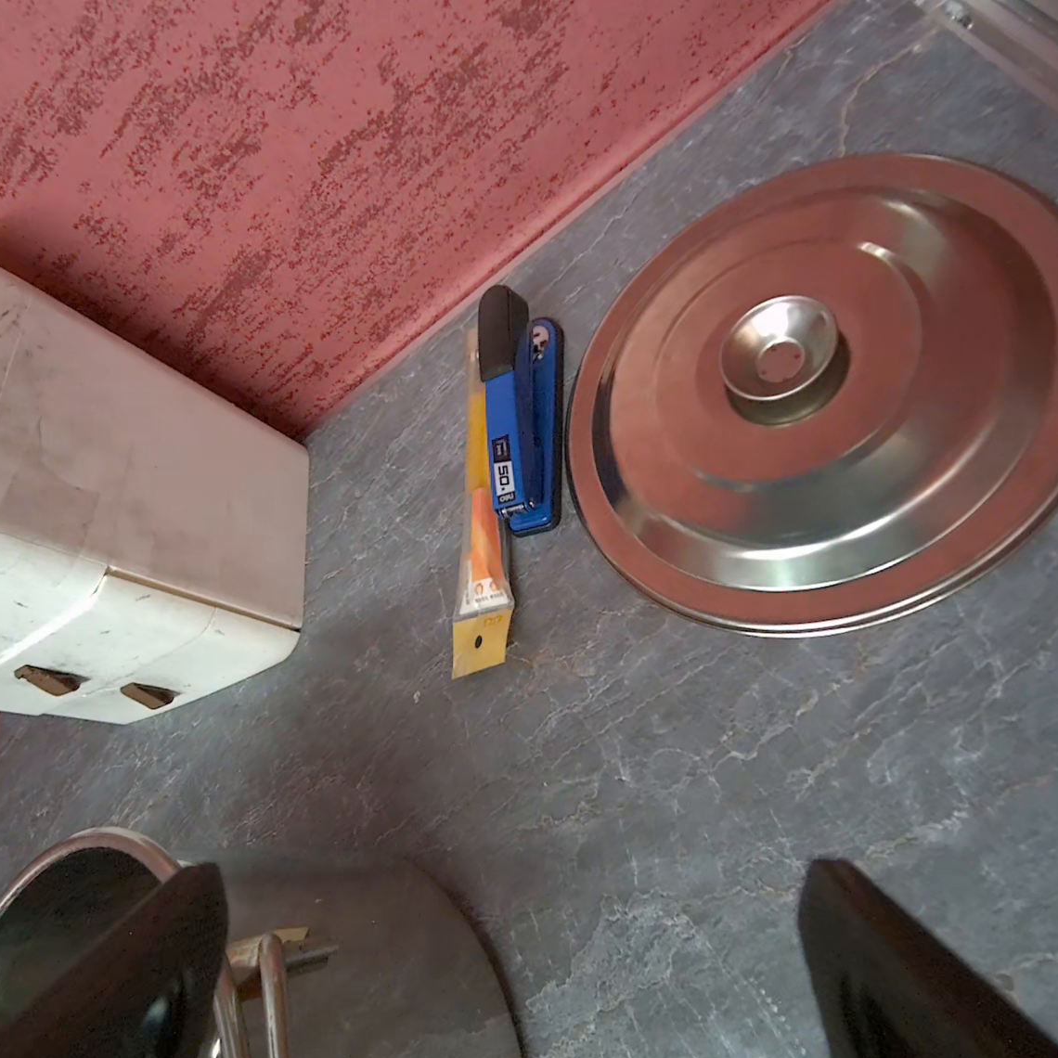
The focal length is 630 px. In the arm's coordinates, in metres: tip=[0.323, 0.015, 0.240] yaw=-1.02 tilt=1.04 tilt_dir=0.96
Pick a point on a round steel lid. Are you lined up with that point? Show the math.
Round steel lid: at (845, 384)
Going straight down, the gripper lands at: (812, 883)
Gap right in the image ≈ 0.059 m
Gap up in the image ≈ 0.207 m
Image right, in the arm's axes = (cos(yaw), sin(yaw)) = (cos(-1.02), sin(-1.02)) = (0.523, -0.852)
Image up, in the arm's axes = (-sin(yaw), cos(yaw)) = (0.852, 0.523)
Move = gap right · image right + gap up · image up = 0.059 · (0.523, -0.852) + 0.207 · (0.852, 0.523) = (0.207, 0.058) m
New position = tip + move = (0.323, 0.015) + (0.207, 0.058) = (0.530, 0.073) m
Distance to move = √(0.207² + 0.058²) = 0.215 m
Lined up (within 0.02 m)? 0.215 ≥ 0.02, so no
